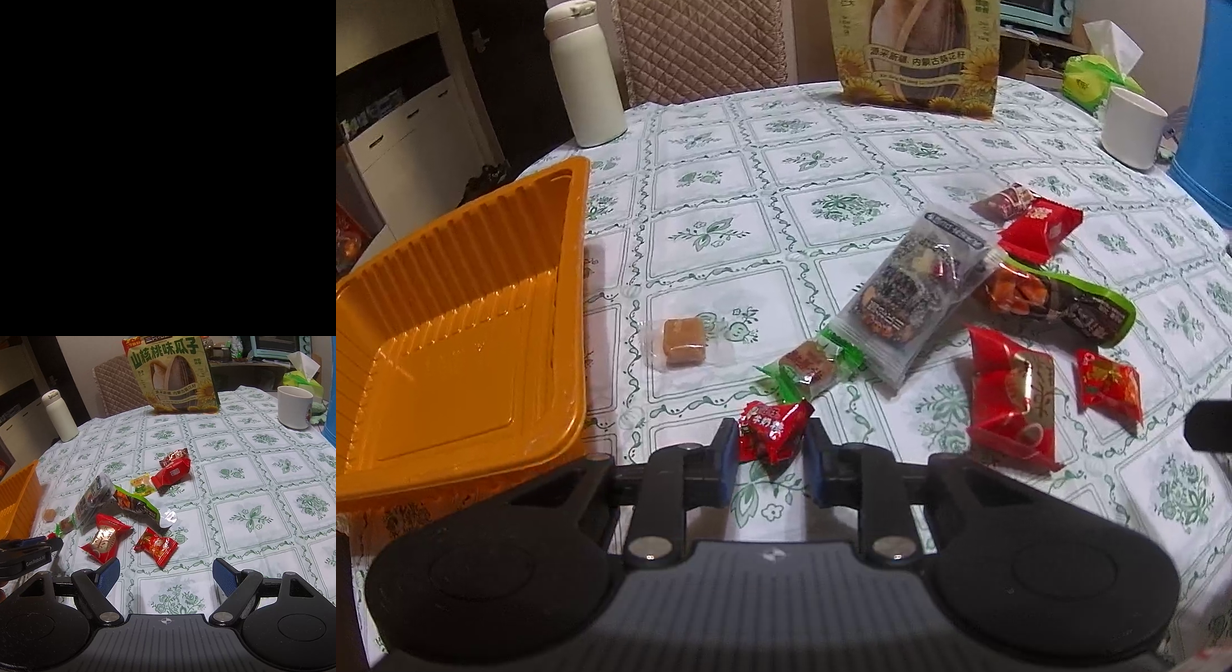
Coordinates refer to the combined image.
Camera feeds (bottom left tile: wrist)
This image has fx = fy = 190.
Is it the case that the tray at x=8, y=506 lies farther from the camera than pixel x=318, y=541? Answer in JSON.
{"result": true}
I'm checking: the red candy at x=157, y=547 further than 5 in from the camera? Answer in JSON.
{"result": true}
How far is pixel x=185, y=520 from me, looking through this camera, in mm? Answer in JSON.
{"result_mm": 243}
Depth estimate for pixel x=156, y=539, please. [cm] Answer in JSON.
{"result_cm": 21.3}
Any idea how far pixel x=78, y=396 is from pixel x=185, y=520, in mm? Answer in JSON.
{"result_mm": 3149}
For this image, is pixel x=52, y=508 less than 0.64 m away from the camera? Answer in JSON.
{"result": true}
